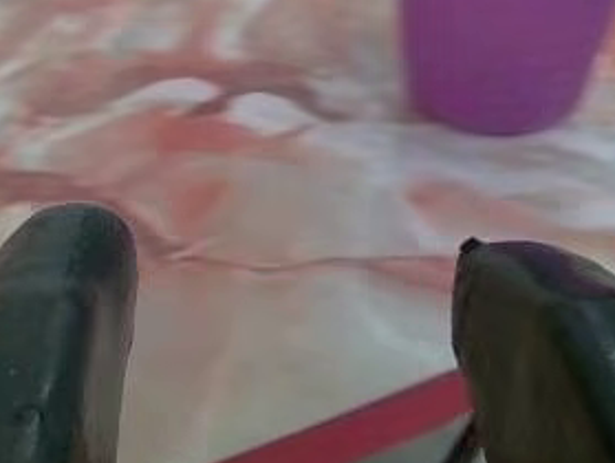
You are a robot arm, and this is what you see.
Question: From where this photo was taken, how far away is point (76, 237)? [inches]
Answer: ~3.6 in.

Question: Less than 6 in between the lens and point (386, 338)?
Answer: No.

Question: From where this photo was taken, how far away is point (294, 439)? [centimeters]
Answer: ~19.3 cm.

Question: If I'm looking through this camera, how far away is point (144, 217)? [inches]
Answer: ~9.8 in.

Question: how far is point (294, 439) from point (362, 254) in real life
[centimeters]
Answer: ~5.8 cm.

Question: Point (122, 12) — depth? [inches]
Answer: ~13.8 in.

